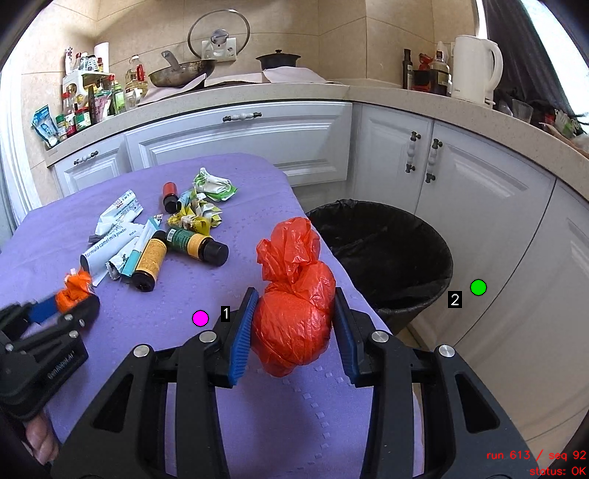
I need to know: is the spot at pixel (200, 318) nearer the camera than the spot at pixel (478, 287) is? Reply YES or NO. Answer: YES
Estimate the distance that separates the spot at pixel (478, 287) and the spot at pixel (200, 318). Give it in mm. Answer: 575
